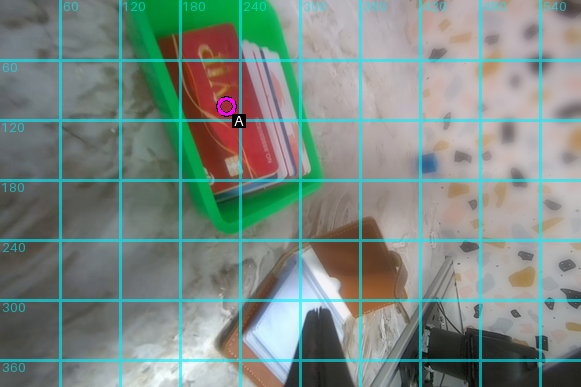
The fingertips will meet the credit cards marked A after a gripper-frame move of five centimetres left, seven centimetres up and nine centimetres forward.
